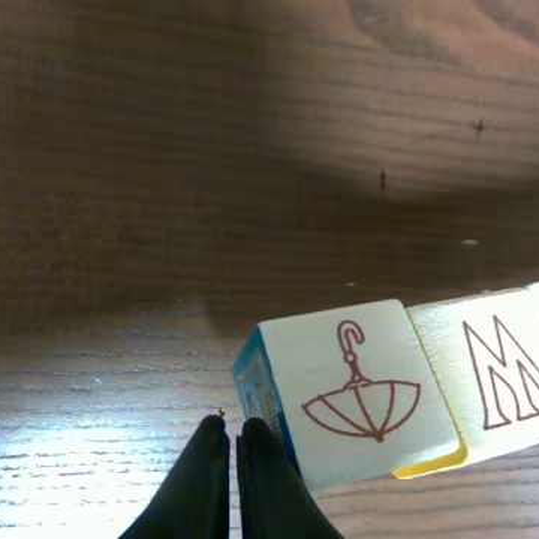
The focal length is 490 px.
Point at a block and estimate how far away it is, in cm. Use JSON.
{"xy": [334, 381], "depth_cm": 8.8}
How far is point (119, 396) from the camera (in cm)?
12.4
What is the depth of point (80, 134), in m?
0.115
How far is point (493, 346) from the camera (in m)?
0.102
